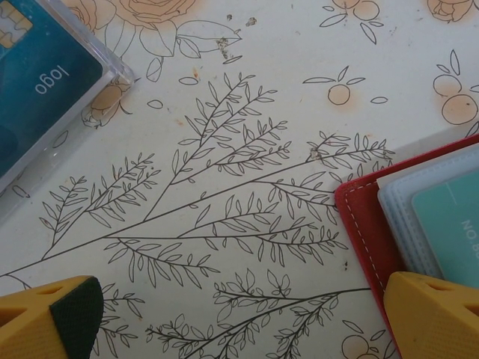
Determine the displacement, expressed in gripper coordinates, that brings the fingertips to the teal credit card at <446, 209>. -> right by 6.2 cm, up by 2.5 cm and forward by 0.8 cm
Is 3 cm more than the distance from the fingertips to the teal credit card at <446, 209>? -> nope
